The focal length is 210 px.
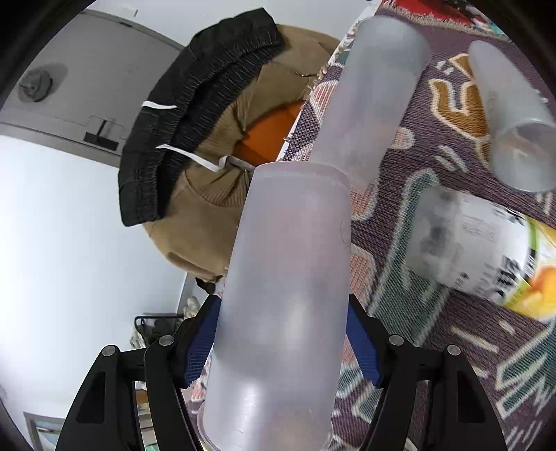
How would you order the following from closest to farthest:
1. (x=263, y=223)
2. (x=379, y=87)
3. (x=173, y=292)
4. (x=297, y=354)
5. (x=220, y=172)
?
(x=297, y=354) → (x=263, y=223) → (x=379, y=87) → (x=220, y=172) → (x=173, y=292)

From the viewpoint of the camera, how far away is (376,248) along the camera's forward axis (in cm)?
17.2

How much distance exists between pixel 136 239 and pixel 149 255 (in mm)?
159

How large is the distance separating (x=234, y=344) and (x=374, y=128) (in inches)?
7.09

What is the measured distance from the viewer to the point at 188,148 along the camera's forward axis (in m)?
0.329

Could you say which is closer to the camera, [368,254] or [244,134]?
[368,254]

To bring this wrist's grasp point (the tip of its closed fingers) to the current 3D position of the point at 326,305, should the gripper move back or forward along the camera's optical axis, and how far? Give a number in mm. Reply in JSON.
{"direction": "back", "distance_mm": 41}

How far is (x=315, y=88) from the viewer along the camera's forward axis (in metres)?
0.191

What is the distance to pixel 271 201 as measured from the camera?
104 millimetres

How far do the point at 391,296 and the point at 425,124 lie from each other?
168mm

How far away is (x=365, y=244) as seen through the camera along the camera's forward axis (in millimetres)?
179

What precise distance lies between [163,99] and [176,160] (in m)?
0.128

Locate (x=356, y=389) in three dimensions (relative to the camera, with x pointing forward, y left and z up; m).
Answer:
(0.155, -0.070, -0.138)

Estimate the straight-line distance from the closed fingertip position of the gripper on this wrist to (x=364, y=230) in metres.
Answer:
0.101

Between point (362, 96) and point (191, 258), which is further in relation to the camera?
point (191, 258)

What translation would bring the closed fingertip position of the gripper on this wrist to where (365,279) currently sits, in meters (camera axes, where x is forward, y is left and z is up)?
(0.043, -0.074, 0.001)

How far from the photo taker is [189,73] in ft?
0.862

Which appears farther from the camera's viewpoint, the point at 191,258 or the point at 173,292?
the point at 173,292

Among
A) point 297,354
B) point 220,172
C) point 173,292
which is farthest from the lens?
point 173,292

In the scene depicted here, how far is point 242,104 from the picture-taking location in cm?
32.9

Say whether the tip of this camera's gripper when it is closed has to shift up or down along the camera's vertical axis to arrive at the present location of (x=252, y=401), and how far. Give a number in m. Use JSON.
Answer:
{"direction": "down", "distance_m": 0.034}

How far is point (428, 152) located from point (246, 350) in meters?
0.208

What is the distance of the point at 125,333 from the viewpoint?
1.278 metres

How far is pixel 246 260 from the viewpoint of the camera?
0.099 m

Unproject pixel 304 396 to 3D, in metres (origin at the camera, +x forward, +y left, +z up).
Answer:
(0.073, -0.010, -0.067)

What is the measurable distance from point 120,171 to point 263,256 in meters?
0.409

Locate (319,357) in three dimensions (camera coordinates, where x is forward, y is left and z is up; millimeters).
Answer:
(82, -17, -51)
